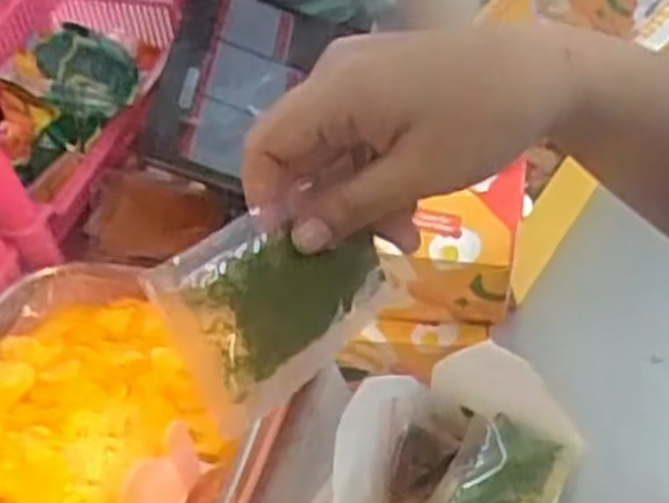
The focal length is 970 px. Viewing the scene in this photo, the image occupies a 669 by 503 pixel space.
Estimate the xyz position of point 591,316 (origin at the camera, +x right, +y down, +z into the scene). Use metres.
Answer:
(0.170, 0.042, 0.623)

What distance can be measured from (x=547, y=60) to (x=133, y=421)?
38.0 cm

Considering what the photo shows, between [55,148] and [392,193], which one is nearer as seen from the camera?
[392,193]

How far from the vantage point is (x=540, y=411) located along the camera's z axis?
1.690ft

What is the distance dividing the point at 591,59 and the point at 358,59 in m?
0.086

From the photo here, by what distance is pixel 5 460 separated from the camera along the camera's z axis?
1.919 ft

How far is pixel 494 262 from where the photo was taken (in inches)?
21.25

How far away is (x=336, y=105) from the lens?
345 mm

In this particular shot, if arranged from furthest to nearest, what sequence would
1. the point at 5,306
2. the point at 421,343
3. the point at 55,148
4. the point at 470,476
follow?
the point at 55,148, the point at 5,306, the point at 421,343, the point at 470,476

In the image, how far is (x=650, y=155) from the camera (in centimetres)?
37.2

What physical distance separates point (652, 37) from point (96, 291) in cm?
49.5

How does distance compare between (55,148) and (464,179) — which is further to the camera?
(55,148)

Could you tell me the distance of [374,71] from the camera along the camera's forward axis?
1.117 ft

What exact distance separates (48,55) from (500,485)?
554mm

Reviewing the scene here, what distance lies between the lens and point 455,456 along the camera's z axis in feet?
1.758

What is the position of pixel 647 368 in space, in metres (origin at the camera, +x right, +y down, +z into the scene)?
(0.213, 0.080, 0.636)

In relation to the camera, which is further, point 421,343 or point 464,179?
point 421,343

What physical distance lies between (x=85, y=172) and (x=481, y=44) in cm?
53.6

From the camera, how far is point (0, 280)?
73.2cm

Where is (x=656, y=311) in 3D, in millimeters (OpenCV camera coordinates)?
(211, 39, 614)

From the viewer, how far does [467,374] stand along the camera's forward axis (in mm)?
544

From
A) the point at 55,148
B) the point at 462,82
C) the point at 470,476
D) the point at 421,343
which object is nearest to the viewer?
the point at 462,82

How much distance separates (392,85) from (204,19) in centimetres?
57.6
